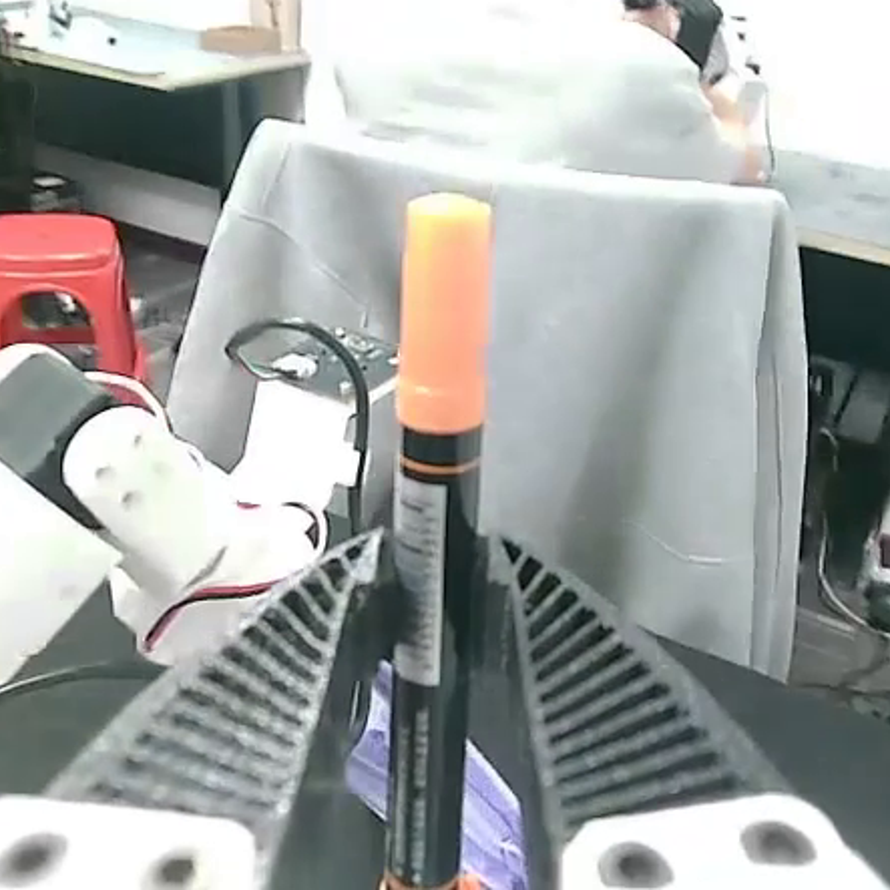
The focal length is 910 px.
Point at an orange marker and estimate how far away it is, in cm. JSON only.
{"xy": [440, 567], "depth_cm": 12.6}
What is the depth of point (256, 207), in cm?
71.3
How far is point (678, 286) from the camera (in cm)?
71.0
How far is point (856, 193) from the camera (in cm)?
168.5
